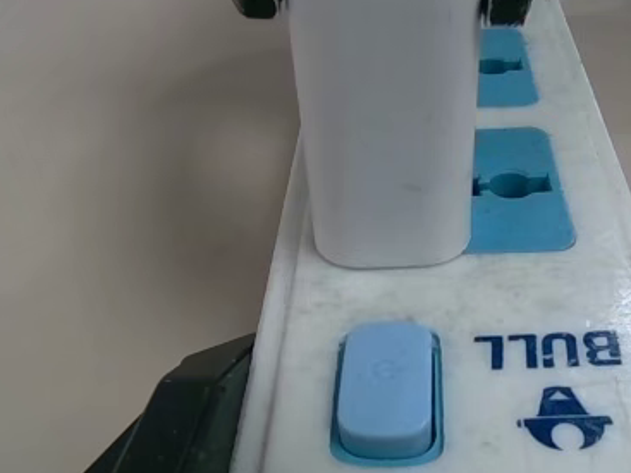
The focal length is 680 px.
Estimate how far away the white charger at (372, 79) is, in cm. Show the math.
True size: about 2.2 cm
Opposite edges: (296, 79), (477, 79)
Size in pixels = 477 - 296 = 181 px
Depth = focal length * true size / size in pixels = 680 * 2.2 / 181 = 8.3 cm
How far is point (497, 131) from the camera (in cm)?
12.3
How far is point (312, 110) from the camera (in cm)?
8.4
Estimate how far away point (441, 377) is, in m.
0.08
